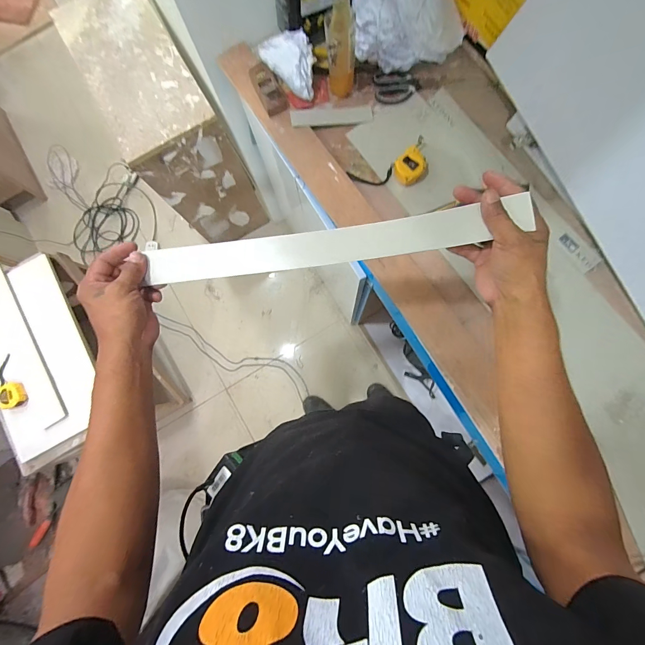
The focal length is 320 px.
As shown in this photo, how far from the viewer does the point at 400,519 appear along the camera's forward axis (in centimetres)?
25.3

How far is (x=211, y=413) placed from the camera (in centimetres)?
144.1

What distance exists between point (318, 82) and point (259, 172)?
470 mm

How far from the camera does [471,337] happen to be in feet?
2.04

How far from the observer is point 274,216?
1454 millimetres

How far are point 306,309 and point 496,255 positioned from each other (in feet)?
3.86

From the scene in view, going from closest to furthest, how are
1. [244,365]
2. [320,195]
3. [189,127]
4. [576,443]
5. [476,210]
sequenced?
[576,443]
[476,210]
[320,195]
[189,127]
[244,365]

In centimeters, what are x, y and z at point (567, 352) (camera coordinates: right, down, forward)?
(49.5, 6.2, 65.4)

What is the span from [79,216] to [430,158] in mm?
1707

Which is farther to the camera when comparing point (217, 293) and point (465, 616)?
point (217, 293)

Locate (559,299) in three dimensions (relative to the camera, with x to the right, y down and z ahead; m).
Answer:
(0.484, -0.047, 0.660)

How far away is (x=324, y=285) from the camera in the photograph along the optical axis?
1479mm

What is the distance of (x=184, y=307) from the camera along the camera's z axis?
1.49 metres

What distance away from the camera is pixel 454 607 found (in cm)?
17.8

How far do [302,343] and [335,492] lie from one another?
120.8cm

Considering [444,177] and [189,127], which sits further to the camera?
[189,127]

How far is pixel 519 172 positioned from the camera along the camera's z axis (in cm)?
66.8

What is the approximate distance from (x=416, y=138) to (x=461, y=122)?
9.8cm

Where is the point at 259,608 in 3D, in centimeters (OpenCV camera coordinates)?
(-3.6, 16.4, 18.6)

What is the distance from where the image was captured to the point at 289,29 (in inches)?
27.53

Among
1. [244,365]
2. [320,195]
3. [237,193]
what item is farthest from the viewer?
[244,365]

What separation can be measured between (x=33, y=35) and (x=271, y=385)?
95.05 inches

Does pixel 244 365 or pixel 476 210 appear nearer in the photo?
pixel 476 210
